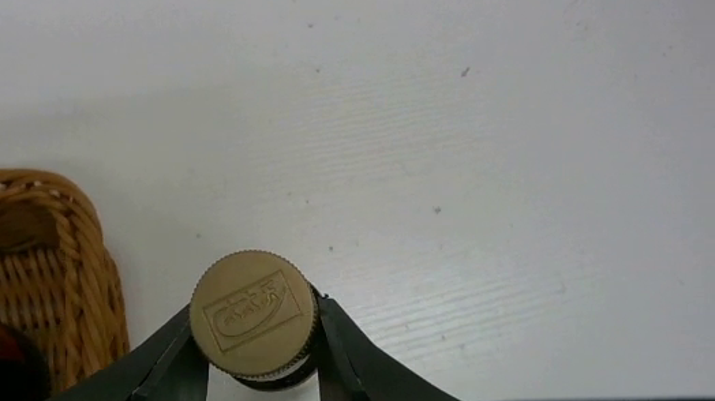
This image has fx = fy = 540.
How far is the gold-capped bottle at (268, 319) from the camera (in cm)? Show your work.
Real size ~ 2.7 cm
Endpoints: (190, 313), (316, 324)
Size in pixels = sqrt((316 - 190)**2 + (324 - 313)**2) = 126 px
Distance = focal length * real size / size in pixels = 540 * 2.7 / 126 = 11.6 cm
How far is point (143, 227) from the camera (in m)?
0.29
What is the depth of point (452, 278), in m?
0.28
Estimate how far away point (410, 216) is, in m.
0.29
